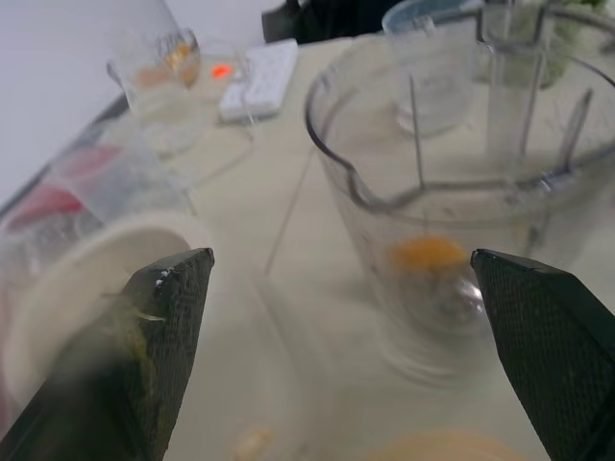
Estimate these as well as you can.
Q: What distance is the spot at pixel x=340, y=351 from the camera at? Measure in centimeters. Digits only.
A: 27.5
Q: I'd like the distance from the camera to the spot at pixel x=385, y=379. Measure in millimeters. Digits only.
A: 255
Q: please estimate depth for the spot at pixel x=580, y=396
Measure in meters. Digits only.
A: 0.061
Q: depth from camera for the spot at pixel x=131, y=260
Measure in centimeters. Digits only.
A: 19.2
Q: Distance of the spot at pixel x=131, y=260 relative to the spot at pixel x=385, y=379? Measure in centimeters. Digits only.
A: 17.8
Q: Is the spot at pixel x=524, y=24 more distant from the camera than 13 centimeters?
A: yes
